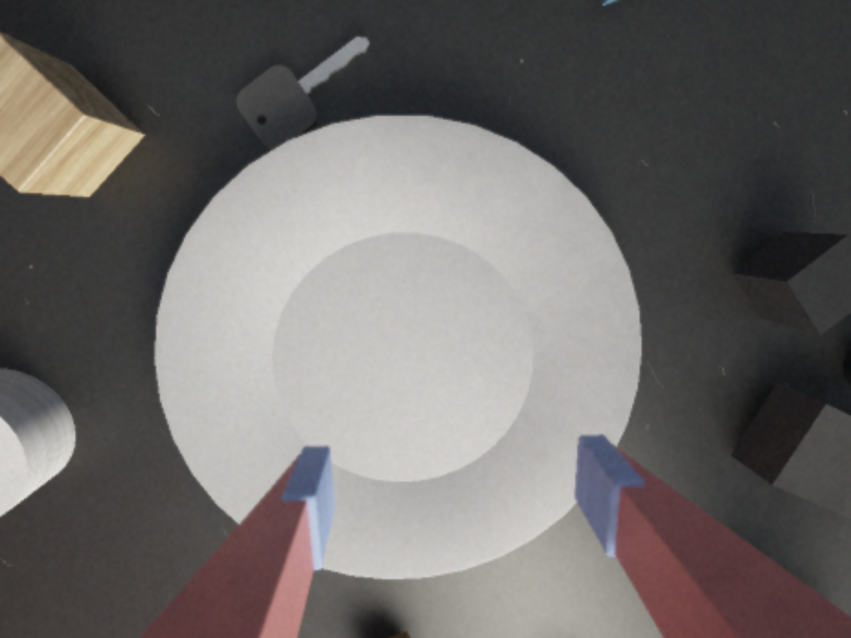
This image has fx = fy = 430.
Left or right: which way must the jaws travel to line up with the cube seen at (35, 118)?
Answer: left
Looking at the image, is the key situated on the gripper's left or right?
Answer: left
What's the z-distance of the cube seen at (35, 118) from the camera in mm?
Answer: 144mm
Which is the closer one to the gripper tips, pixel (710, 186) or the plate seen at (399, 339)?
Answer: the plate
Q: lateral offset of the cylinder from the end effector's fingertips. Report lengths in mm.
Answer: left: 176mm
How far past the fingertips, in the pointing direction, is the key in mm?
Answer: 98mm
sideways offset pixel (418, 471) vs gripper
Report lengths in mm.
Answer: left: 7mm
